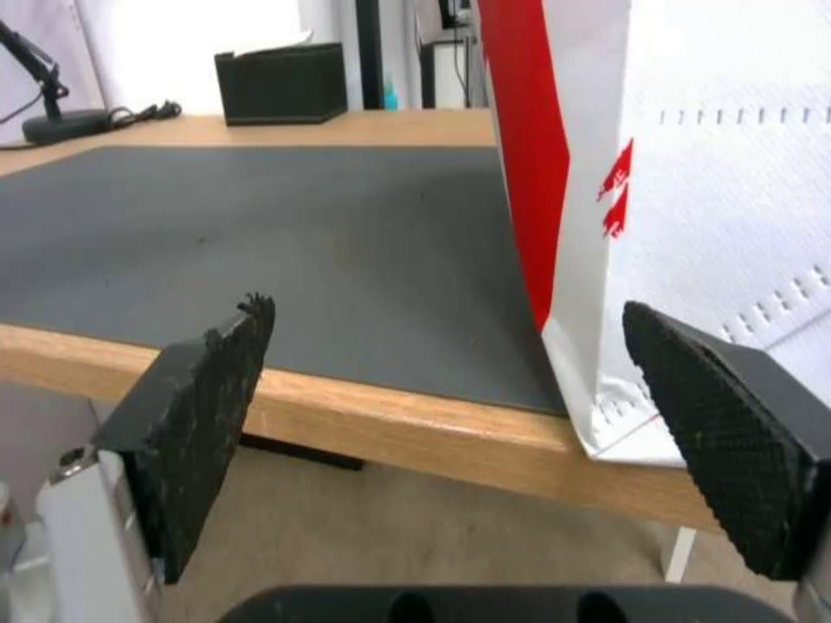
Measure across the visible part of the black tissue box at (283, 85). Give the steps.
Actual span ~ 22.9 cm
Opposite edges: (221, 92), (344, 80)
Span in pixels = sqrt((344 - 221)**2 + (92 - 80)**2) = 124 px
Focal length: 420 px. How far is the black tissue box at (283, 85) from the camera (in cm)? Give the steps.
Distance from the camera = focal length * actual span / span in pixels = 420 * 22.9 / 124 = 77.6 cm
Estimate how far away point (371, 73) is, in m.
0.971
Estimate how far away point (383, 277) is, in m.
0.314
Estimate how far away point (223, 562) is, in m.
1.077
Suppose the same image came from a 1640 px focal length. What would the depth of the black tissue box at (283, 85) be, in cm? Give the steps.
Distance from the camera = focal length * actual span / span in pixels = 1640 * 22.9 / 124 = 302.9 cm
